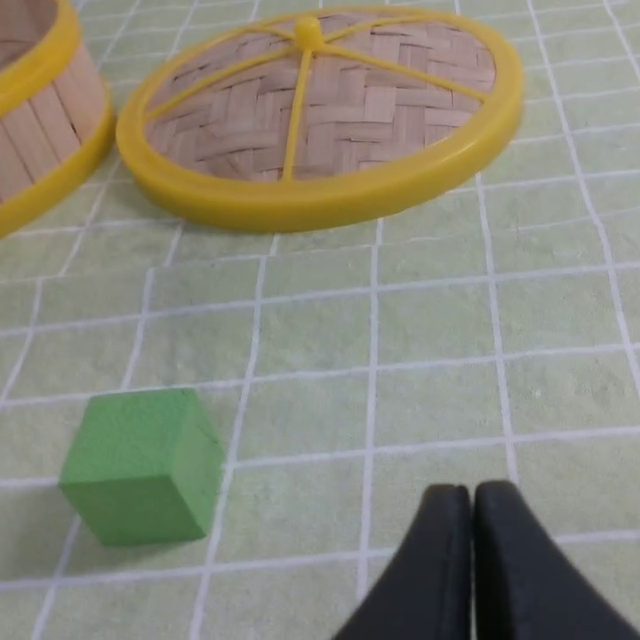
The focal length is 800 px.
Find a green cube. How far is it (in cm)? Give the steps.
Position in the image: (140, 478)
Endpoints: (61, 474), (222, 461)
Size in the image = √((222 - 61)² + (474 - 461)²) = 162 px
Actual size ≈ 5.1 cm
Distance = focal length · actual size / size in the image = 800 · 5.1 / 162 = 25.2 cm
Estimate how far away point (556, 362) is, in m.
0.30
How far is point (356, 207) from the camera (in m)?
0.38
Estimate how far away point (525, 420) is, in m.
0.28
